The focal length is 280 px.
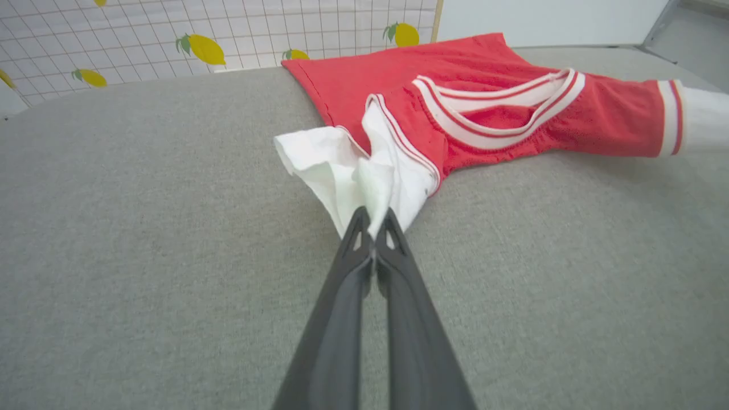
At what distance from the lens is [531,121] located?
0.238m

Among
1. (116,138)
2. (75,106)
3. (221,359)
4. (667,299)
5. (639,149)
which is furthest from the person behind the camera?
(75,106)

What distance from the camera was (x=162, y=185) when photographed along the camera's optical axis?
0.226 m

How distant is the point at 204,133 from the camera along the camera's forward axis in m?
0.271

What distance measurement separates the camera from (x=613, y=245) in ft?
0.664

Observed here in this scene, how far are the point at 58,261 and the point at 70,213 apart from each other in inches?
1.76

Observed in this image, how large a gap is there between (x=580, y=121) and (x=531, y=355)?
19.8 centimetres

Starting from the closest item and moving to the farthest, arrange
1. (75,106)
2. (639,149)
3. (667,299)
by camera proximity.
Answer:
(667,299) → (639,149) → (75,106)

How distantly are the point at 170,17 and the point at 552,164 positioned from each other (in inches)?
36.45

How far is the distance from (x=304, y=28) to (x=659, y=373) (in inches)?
36.79

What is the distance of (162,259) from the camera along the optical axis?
185 mm

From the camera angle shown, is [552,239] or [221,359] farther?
[552,239]

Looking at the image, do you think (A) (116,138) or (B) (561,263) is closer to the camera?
(B) (561,263)

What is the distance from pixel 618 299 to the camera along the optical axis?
179mm

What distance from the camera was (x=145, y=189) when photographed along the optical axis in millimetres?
223

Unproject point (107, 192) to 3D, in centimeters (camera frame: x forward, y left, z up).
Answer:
(22.3, 21.1, 0.2)

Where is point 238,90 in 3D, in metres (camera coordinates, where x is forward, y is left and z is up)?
(0.331, 0.148, 0.124)

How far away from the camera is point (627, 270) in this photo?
19.1 cm

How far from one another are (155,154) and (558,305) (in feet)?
1.132

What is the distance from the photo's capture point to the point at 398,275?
2.89 inches

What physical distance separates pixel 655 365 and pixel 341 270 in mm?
219

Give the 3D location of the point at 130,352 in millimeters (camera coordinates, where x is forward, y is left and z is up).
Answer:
(152, 133, -91)

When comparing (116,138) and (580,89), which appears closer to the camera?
(580,89)
